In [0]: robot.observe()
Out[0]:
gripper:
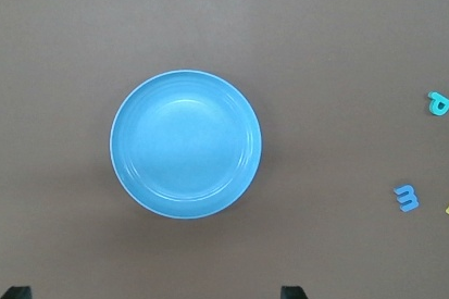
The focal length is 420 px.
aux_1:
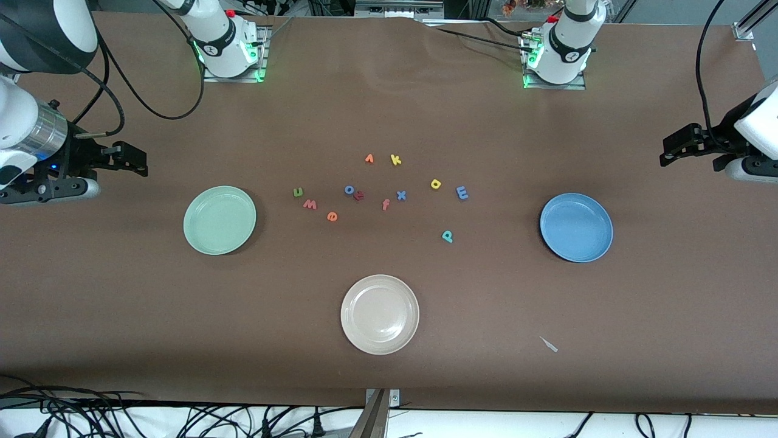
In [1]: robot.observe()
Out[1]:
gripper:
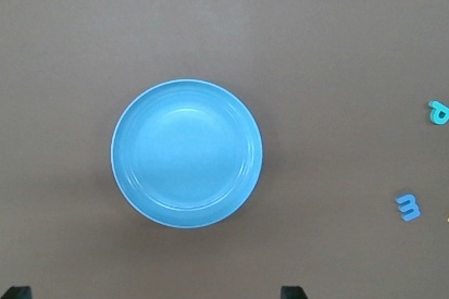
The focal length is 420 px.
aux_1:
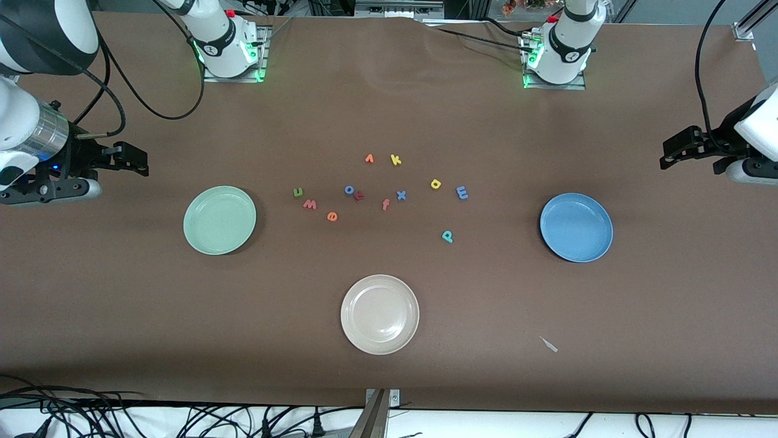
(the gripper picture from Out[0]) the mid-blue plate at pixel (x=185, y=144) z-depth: 56.9 cm
